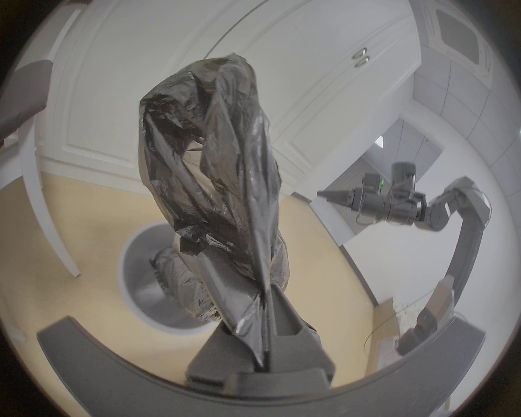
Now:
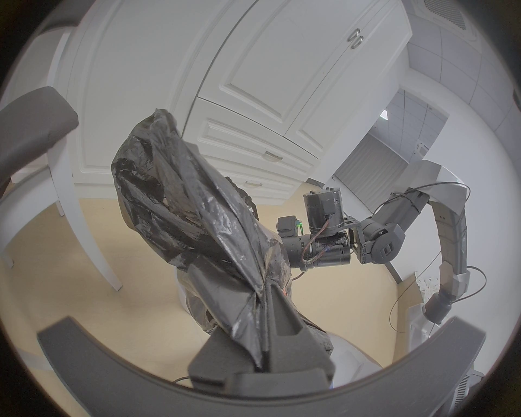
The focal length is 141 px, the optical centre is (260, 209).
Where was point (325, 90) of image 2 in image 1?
[321, 105]
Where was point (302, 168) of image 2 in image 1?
[287, 181]
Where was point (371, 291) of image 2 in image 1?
[344, 315]
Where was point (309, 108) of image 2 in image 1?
[301, 120]
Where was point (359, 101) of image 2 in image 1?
[355, 121]
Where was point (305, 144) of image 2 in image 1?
[293, 157]
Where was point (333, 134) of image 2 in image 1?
[324, 152]
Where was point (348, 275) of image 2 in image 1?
[322, 296]
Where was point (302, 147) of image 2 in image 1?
[289, 160]
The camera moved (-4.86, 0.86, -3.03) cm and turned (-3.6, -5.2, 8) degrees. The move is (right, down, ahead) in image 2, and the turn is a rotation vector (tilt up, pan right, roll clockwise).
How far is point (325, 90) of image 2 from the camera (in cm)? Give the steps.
Match in image 1: (321, 105)
Lens distortion: too large to triangulate
Estimated depth ≈ 47.3 cm
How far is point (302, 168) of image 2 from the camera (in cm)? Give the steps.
Match in image 1: (287, 181)
Lens distortion: small
Without the rotation = (287, 181) rotated by (3.6, 5.2, -8) degrees = (296, 166)
Disparity in x = 296 - 302 = -6 px, too small to triangulate
Estimated depth ≈ 81.7 cm
